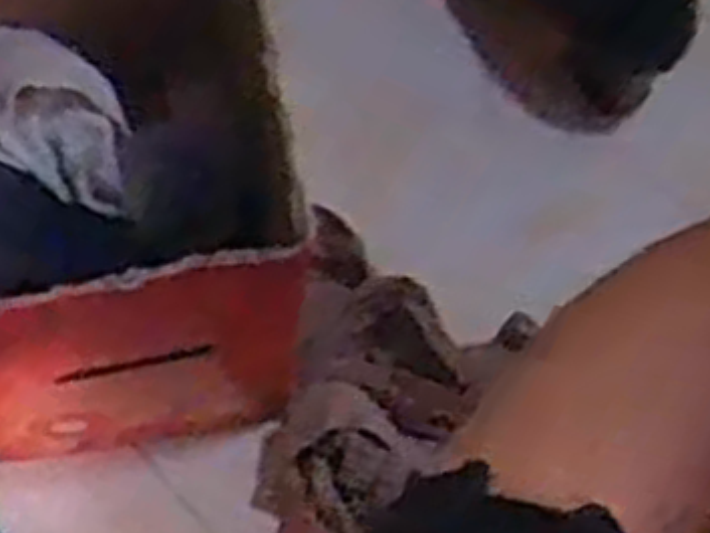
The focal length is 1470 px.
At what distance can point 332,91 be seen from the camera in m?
0.777

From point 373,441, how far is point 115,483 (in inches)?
4.86

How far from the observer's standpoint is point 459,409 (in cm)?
67.5

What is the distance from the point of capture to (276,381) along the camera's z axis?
0.689 metres

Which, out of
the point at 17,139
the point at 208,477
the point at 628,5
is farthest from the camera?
the point at 628,5

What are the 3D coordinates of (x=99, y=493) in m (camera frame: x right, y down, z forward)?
(-0.118, 0.105, 0.674)

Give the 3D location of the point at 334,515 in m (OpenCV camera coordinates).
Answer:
(-0.009, 0.110, 0.656)

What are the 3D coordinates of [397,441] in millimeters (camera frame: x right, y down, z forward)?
(18, 77, 655)

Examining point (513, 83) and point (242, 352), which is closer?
point (242, 352)

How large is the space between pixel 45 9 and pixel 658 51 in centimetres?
32.1

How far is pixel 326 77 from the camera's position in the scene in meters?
0.773

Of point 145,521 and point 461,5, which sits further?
point 461,5

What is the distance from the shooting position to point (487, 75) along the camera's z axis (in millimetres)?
803

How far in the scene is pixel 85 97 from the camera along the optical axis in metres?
0.625

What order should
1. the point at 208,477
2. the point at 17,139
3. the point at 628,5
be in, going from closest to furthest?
the point at 17,139 → the point at 208,477 → the point at 628,5

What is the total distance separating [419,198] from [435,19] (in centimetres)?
9.8

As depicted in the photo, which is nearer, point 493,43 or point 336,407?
point 336,407

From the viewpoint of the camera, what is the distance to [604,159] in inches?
31.54

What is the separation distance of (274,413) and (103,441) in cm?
8.1

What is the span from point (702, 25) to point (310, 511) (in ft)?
1.092

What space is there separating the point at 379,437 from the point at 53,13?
24.9 cm

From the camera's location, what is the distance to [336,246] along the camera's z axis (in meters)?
0.709

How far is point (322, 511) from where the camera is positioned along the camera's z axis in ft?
2.154
